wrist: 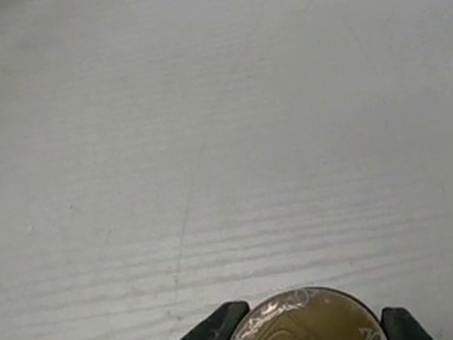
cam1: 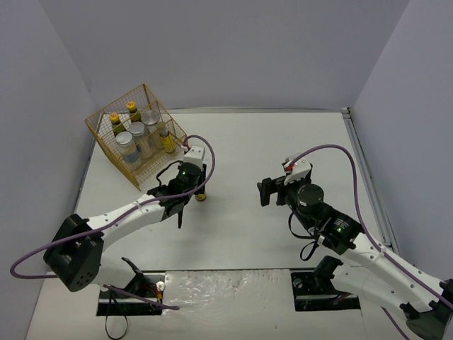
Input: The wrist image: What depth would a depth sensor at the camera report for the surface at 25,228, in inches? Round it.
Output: 11 inches
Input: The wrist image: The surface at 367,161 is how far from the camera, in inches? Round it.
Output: 10 inches
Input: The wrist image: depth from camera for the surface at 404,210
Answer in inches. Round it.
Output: 10 inches
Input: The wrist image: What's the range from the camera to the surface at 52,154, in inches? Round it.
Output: 11 inches
